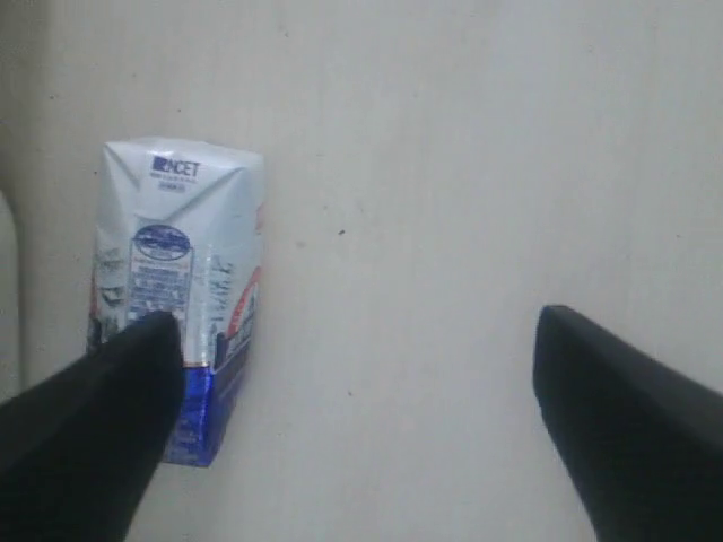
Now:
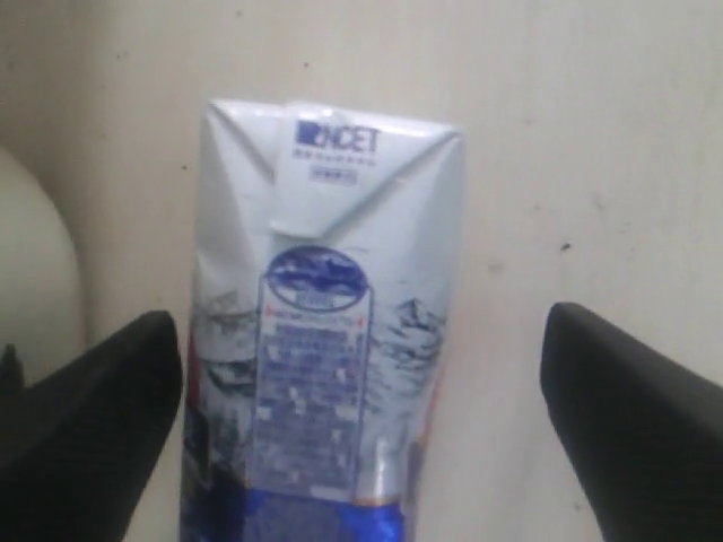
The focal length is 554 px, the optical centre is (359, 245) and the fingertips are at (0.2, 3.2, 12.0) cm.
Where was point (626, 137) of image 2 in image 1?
[377, 167]
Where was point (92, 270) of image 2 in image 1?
[27, 237]
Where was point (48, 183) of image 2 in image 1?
[2, 182]
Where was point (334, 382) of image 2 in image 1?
[171, 298]
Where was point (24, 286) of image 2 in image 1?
out of view
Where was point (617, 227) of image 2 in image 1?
[373, 221]
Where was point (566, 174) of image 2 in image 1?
[342, 188]
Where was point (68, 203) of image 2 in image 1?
[15, 193]
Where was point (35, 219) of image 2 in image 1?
out of view
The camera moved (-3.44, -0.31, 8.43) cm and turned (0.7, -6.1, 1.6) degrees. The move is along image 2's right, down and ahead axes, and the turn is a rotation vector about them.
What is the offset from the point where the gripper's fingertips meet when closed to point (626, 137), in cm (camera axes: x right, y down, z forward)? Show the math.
Same point in image 1: (377, 167)
Lens distortion: small
With the camera's turn undone = (377, 167) rotated by (-0.7, 6.1, -1.6) degrees = (434, 172)
Parallax in x = 434 - 626 = -192 px
Pixels from centre = 434 - 359 = 75 px
Depth = (focal length * move right - pixels from centre * move ahead) / parallax = (554 * (-3.44) - 75 * 8.43) / (-192) = (-1905.76 - 632.25) / (-192) = -2538.01 / (-192) = 13.2 cm
Right of the camera = (x - centre x) * depth / focal length = (626 - 359) * 13.2 / 554 = 6.4 cm
Down from the camera = (y - centre y) * depth / focal length = (137 - 245) * 13.2 / 554 = -2.6 cm
Offset = (right, down, depth) - fingertips = (6.4, -2.6, 13.2) - (0.2, 3.2, 12.0) = (6.2, -5.8, 1.2) cm
Between the fingers? no
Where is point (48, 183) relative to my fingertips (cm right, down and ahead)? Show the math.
Same point in image 1: (2, 182)
Lens distortion: small
With the camera's turn undone = (2, 182) rotated by (-0.7, 6.1, -1.6) degrees = (79, 201)
Parallax in x = 79 - 48 = 31 px
Pixels from centre = 79 - 359 = -280 px
Depth = (focal length * move right - pixels from centre * move ahead) / parallax = (554 * (-3.44) - (-280) * 8.43) / 31 = (-1905.76 - (-2360.4)) / 31 = 454.64 / 31 = 14.7 cm
Right of the camera = (x - centre x) * depth / focal length = (48 - 359) * 14.7 / 554 = -8.3 cm
Down from the camera = (y - centre y) * depth / focal length = (183 - 245) * 14.7 / 554 = -1.6 cm
Offset = (right, down, depth) - fingertips = (-8.3, -1.6, 14.7) - (0.2, 3.2, 12.0) = (-8.5, -4.8, 2.7) cm
Between the fingers? no
